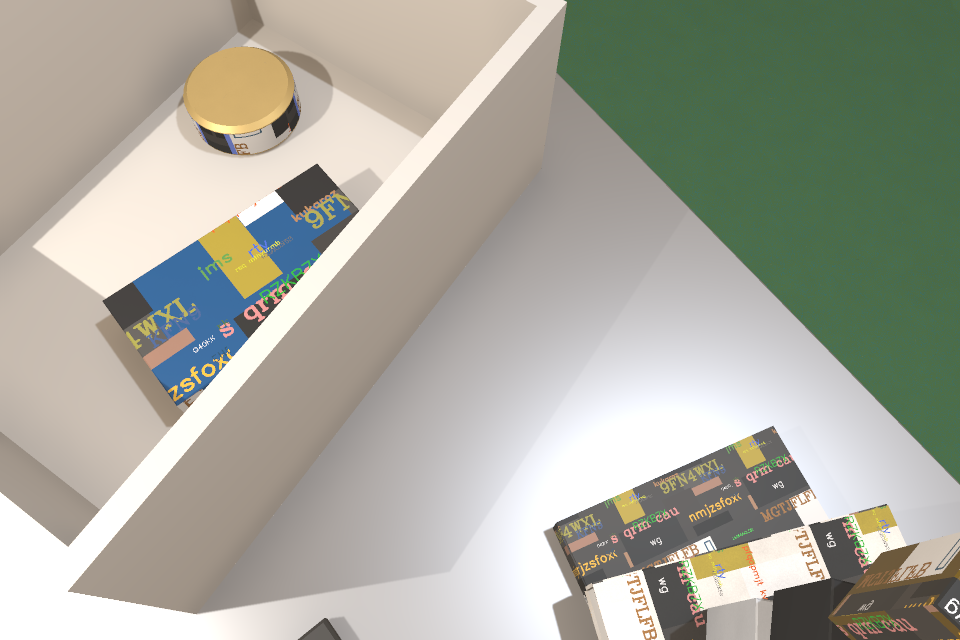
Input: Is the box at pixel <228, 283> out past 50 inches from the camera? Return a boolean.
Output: false
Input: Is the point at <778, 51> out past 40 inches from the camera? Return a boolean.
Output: true
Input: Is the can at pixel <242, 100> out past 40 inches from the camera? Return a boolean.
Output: false
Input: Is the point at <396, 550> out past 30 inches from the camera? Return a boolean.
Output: false
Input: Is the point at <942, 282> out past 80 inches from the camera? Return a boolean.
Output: false
